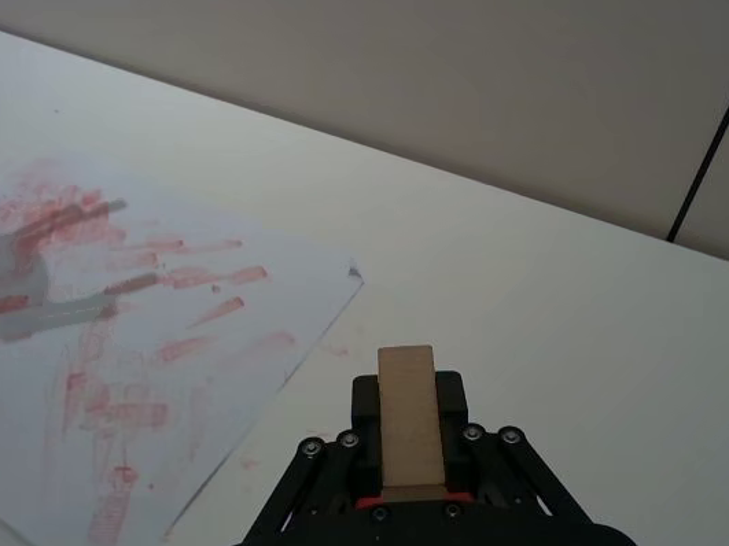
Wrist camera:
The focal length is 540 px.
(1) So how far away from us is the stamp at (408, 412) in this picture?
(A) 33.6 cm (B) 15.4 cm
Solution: B
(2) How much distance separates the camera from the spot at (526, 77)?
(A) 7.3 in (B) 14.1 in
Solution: B
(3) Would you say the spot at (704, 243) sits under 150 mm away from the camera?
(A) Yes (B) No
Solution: B
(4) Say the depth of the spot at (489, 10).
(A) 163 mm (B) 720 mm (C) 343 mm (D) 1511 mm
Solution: C
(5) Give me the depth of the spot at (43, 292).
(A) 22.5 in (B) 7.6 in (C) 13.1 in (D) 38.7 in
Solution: C
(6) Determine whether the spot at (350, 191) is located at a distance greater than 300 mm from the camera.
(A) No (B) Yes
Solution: B
